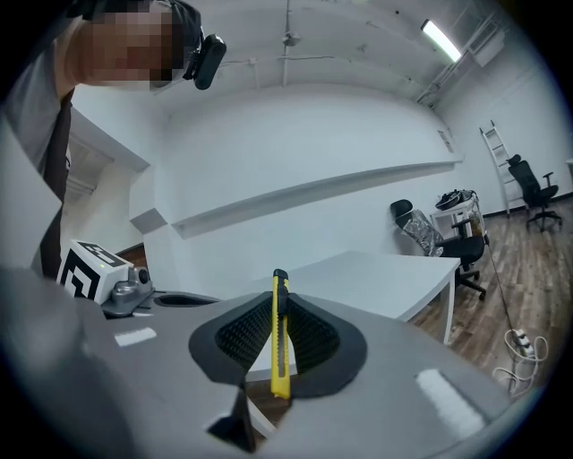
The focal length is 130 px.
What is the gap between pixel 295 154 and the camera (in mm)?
1241

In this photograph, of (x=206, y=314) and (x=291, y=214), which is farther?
(x=291, y=214)

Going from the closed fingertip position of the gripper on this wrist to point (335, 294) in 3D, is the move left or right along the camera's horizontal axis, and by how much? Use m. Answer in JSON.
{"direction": "right", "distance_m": 0.233}

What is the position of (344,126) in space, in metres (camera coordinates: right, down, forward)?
(0.716, -1.189, 1.321)

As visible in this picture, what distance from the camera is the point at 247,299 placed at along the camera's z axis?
88 millimetres

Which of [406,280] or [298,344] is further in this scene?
[406,280]

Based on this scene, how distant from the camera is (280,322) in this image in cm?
9.6

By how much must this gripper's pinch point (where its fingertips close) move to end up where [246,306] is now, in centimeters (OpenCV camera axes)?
(-1.7, -0.2, -2.8)

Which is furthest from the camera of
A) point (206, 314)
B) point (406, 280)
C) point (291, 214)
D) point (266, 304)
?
point (291, 214)

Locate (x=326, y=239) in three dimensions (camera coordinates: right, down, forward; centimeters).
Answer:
(41.4, 13.2, 129.1)

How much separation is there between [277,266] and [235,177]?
94.0cm

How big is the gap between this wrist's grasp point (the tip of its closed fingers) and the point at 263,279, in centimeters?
117.2

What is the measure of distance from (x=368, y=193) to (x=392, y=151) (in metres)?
0.718

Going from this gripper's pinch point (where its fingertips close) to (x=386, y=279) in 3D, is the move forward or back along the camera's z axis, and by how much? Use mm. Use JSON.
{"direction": "forward", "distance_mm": 377}

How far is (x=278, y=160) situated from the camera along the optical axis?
122.6cm

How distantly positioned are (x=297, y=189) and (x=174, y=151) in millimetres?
1524

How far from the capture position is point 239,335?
65 mm

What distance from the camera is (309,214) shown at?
1.321 m

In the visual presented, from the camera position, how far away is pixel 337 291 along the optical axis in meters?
0.563

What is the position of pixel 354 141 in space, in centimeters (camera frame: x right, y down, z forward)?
(80.0, -97.7, 129.7)

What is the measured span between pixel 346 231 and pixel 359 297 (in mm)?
951

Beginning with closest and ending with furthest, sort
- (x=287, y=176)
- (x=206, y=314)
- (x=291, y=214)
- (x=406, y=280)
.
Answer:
(x=206, y=314), (x=406, y=280), (x=287, y=176), (x=291, y=214)

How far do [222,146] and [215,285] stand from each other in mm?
1434

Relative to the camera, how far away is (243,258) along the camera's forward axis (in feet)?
4.103

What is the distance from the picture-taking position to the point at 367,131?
133.3cm

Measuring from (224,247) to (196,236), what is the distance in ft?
1.122

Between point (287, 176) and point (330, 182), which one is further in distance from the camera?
point (330, 182)
